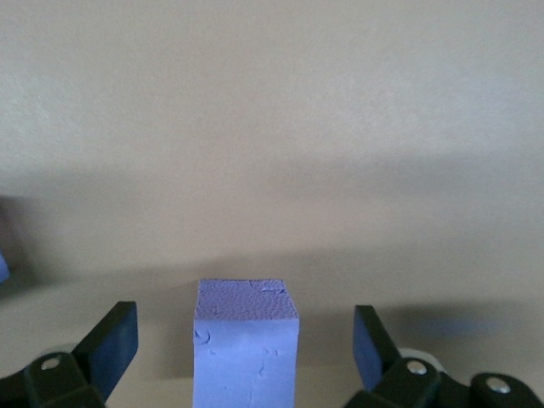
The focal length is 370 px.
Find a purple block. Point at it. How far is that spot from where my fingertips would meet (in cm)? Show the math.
Where the fingertips would meet: pixel (246, 323), depth ≈ 16.4 cm
Purple block: pixel (245, 341), depth ≈ 20.3 cm
Forward = object depth - fingertip depth = 20.3 - 16.4 = 3.9 cm
Right of the fingertips ≈ -0.3 cm
Down from the fingertips ≈ 2.5 cm
Straight-line distance = sqrt(forward^2 + right^2 + down^2) = sqrt(3.9^2 + (-0.3)^2 + 2.5^2) = 4.6 cm
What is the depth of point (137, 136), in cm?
24.3
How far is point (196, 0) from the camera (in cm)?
23.9
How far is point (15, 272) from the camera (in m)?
0.24
